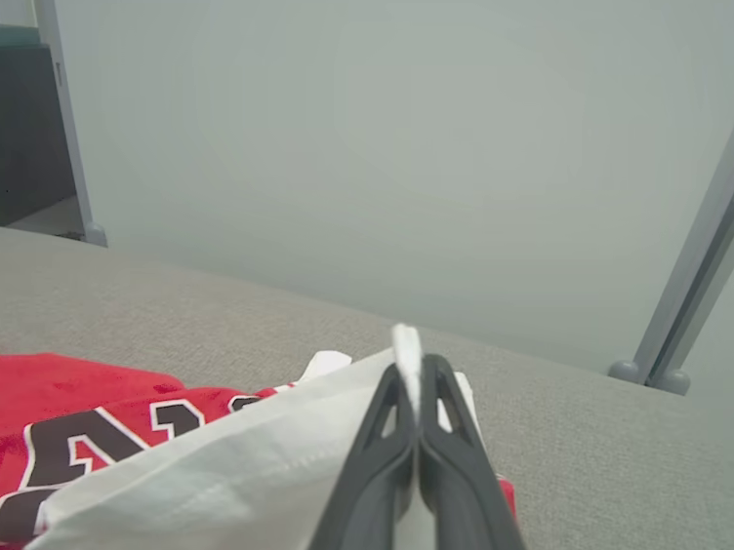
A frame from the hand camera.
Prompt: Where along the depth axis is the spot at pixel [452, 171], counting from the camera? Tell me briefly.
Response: Approximately 62.2 cm.

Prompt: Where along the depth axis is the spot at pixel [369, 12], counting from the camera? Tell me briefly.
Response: Approximately 57.7 cm.

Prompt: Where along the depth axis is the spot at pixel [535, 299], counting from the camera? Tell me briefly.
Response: Approximately 65.2 cm.

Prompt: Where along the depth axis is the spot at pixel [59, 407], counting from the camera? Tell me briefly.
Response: Approximately 25.8 cm.

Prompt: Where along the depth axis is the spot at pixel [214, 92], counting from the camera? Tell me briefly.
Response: Approximately 69.1 cm.

